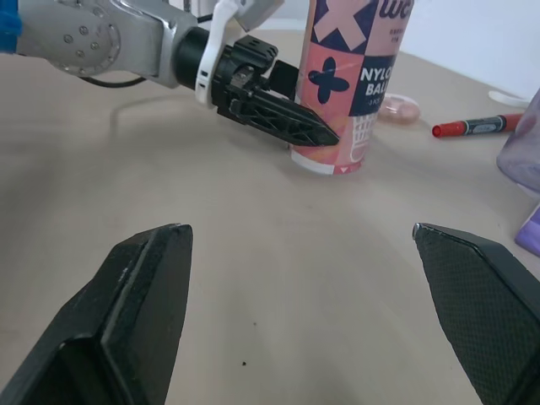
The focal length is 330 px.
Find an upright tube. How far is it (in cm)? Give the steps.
Location: (354, 83)
Edges: (299, 76), (385, 89)
Apparent span = √((385 - 299)² + (89 - 76)²) = 87 px
Actual span ≈ 6.4 cm
Distance from the camera = focal length · actual span / apparent span = 330 · 6.4 / 87 = 24.3 cm
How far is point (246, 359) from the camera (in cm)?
14.3
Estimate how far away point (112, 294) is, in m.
0.060
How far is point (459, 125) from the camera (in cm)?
35.9
